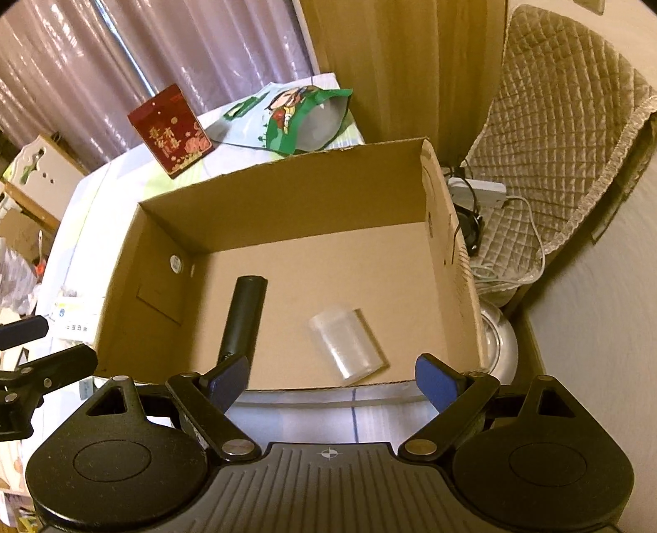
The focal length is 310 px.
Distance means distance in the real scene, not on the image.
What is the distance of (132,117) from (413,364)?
1.827 ft

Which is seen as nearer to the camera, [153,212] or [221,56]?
[153,212]

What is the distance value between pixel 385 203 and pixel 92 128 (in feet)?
5.978

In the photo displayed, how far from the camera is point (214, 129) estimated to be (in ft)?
1.897

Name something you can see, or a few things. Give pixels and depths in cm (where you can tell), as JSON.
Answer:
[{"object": "black remote control", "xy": [243, 320], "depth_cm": 34.2}, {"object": "clear plastic cup", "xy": [349, 343]}]

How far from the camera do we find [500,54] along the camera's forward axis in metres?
0.586

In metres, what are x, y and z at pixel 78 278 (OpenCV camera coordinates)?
(-0.511, 0.016, 0.484)

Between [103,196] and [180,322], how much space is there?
490 millimetres

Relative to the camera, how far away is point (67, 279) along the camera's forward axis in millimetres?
494

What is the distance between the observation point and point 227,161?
52.0 centimetres

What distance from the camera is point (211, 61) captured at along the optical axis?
121.0 centimetres

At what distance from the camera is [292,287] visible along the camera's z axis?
0.360 meters

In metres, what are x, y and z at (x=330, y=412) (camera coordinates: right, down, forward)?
(0.002, 0.141, 0.279)

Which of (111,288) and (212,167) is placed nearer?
(111,288)

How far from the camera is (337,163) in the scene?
0.945 feet

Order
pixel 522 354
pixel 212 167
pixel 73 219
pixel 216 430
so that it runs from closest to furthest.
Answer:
pixel 216 430 < pixel 212 167 < pixel 73 219 < pixel 522 354

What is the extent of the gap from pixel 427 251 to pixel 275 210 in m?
0.179

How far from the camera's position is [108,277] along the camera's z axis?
456 millimetres
